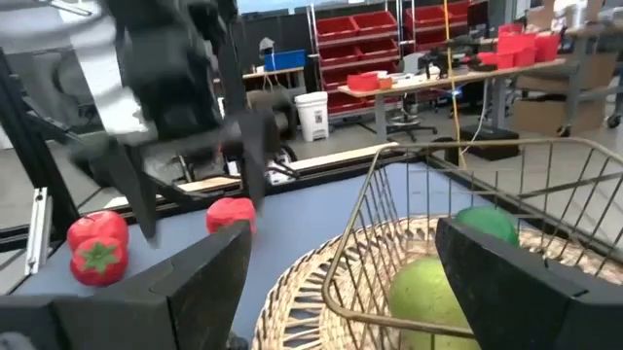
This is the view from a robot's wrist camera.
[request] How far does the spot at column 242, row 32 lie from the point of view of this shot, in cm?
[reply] 378.5 cm.
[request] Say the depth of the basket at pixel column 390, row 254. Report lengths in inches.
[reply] 15.2 in.
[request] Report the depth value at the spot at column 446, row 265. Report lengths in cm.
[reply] 9.9 cm.
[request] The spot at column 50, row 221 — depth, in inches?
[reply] 21.2 in.
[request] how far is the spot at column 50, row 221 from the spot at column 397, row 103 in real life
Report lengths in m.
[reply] 3.644 m.
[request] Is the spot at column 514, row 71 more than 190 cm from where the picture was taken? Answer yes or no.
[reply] Yes.
